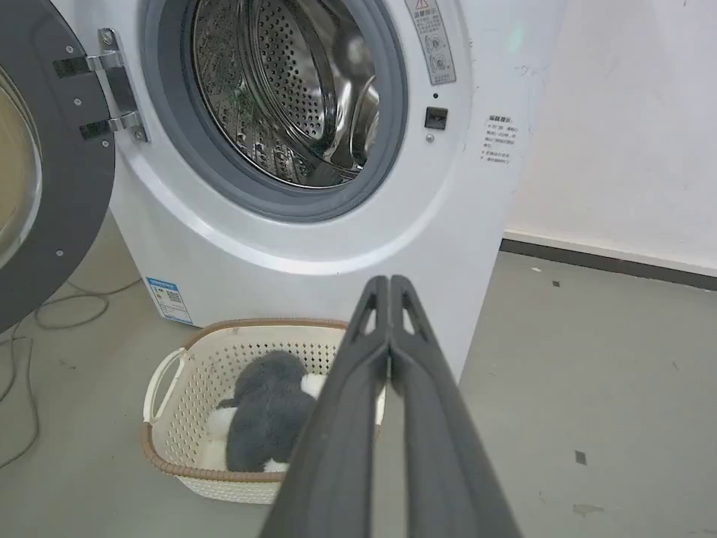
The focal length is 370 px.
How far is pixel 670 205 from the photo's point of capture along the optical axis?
0.790m

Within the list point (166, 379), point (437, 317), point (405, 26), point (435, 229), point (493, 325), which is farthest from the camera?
point (493, 325)

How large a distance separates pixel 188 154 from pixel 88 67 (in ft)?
0.467

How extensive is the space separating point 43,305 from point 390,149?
0.903m

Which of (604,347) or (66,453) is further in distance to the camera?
(604,347)

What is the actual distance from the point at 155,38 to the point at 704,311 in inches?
47.90

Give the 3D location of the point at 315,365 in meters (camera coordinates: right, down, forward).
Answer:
(-0.074, 0.169, 0.645)

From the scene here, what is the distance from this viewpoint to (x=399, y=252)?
0.482 m

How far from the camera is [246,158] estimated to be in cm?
60.0

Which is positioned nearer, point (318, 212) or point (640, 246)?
point (318, 212)

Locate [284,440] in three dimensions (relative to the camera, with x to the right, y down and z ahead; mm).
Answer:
(-93, 219, 472)

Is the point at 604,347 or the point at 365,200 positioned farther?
the point at 604,347

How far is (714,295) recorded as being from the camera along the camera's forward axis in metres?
0.863

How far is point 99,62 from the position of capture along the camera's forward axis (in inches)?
17.57

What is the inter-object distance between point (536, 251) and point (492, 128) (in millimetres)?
710

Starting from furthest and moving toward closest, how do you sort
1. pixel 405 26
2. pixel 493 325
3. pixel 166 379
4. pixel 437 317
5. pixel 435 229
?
pixel 493 325 > pixel 166 379 > pixel 437 317 > pixel 435 229 > pixel 405 26

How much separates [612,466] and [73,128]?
90.3 cm

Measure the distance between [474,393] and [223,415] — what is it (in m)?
0.431

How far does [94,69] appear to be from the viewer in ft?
1.455

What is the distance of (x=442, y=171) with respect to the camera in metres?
0.415

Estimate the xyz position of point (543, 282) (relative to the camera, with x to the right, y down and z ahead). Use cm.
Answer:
(47.6, 3.4, 91.1)

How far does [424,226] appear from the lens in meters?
0.449

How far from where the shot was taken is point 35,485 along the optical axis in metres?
0.551
